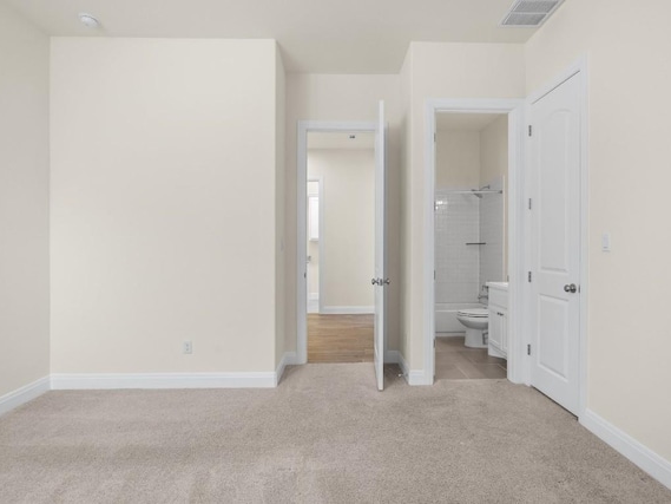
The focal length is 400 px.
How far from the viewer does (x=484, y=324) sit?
4.34 m

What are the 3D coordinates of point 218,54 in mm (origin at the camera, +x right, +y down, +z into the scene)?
(-930, -1572, 3250)

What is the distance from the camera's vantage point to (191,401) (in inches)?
116

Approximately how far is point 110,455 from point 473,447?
196cm

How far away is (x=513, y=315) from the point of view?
3215 mm

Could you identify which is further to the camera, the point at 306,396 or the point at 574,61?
the point at 306,396

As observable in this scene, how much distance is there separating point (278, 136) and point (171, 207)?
1.04 metres

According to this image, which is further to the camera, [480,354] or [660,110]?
[480,354]

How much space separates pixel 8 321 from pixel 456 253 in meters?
4.74

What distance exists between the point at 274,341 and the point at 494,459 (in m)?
1.81

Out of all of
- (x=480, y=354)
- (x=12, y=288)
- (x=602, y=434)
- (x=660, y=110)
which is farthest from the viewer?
(x=480, y=354)

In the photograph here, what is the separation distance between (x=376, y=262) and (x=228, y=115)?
5.55 ft

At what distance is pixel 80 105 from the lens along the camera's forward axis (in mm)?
3208

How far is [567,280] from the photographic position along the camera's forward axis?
263 cm

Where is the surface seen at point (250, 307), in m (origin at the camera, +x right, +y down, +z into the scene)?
(-0.68, 0.44, 3.26)

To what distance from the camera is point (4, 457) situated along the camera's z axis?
2.18m

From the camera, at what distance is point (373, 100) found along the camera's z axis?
3.87m

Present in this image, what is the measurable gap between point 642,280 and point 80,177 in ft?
12.5

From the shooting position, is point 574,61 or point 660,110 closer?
point 660,110

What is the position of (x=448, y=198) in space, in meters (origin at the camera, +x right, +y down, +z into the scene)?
(1.54, -0.72, 5.44)

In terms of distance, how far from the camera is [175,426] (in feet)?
8.28

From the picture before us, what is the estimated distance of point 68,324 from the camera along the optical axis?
3230mm

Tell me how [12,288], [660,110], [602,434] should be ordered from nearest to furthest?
[660,110] < [602,434] < [12,288]
